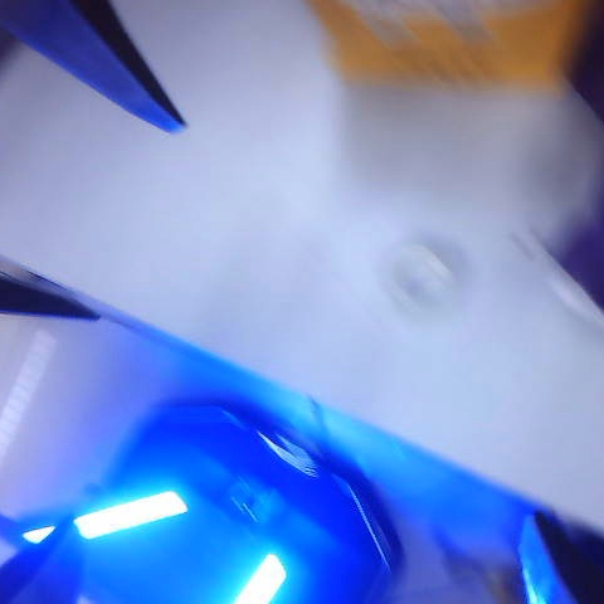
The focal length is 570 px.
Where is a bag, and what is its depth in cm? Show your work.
Pixel: (452, 39)
Edges: (331, 46), (580, 46)
Apparent size = 580 − 331 = 249 px
True size ≈ 15.3 cm
Depth = focal length × true size ÷ apparent size = 570 × 15.3 ÷ 249 = 35.0 cm
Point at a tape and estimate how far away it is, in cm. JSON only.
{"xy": [420, 273], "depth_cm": 37.5}
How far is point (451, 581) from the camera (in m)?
1.046
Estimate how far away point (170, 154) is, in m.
0.411
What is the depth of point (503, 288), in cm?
36.6
